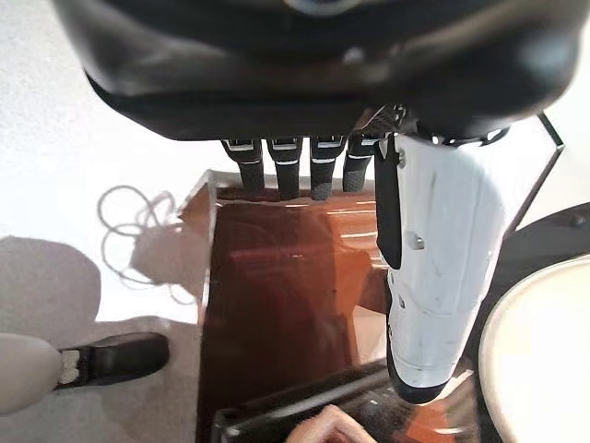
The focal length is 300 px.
Input: What's nearer the camera in this picture, the spot at pixel (x=520, y=406) or the spot at pixel (x=121, y=139)?
Output: spot at pixel (x=520, y=406)
Input: What's nearer the camera in this picture, the spot at pixel (x=162, y=237) or the spot at pixel (x=97, y=374)?
Output: spot at pixel (x=97, y=374)
Input: What's nearer the camera in this picture, the spot at pixel (x=179, y=187) or the spot at pixel (x=70, y=225)?
Output: spot at pixel (x=70, y=225)
Input: Where along the depth axis is the spot at pixel (x=161, y=321), counting from the camera, in cm? No need to be exact.
Output: 49
